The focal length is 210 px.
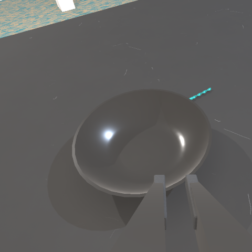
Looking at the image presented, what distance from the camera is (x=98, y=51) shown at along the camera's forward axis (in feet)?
1.534

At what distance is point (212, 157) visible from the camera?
9.12 inches

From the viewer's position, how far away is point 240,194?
19.6cm

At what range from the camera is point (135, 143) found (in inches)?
10.48

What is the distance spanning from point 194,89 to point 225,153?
5.03 inches

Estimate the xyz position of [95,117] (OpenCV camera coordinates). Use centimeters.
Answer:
(-3.6, -1.1, 27.3)

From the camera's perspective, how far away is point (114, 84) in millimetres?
371

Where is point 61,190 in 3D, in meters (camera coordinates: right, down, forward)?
(-0.069, 0.072, 0.248)

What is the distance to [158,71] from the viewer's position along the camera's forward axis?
14.77 inches

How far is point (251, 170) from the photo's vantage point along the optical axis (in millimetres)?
210

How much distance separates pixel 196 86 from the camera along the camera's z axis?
0.326 metres

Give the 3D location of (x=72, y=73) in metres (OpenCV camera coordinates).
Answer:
(-0.099, -0.100, 0.422)

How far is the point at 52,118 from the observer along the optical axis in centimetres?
33.8
